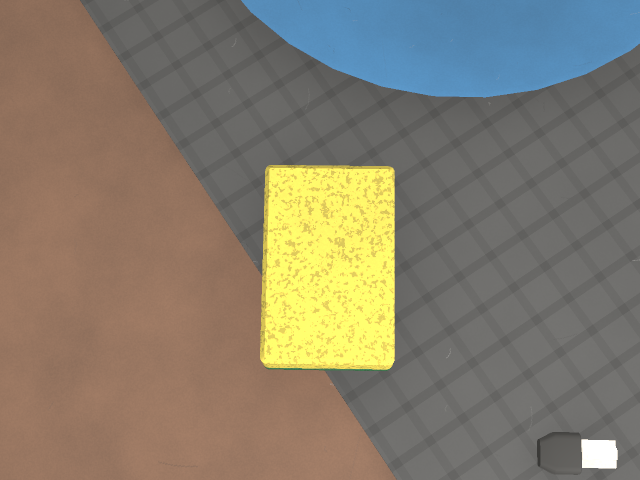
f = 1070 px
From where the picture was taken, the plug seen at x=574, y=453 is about 453 mm away.
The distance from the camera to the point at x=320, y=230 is 462 mm.
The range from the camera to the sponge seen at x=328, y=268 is 458 mm.
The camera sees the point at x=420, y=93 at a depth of 481 mm.
